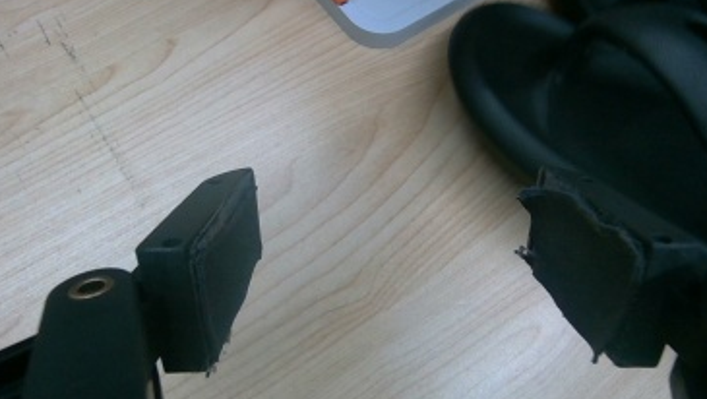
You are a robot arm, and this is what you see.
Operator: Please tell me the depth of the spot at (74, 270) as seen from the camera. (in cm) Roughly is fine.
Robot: Close to 19 centimetres.
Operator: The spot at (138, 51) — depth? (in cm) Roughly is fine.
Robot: Its depth is about 23 centimetres.
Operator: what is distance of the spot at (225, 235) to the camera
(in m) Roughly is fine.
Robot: 0.09 metres or so.
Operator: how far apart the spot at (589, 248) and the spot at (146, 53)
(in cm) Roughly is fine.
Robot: It comes to 23 centimetres.
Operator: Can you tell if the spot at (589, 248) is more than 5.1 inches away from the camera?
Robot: Nope
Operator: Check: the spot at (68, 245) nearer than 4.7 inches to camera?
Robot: Nope
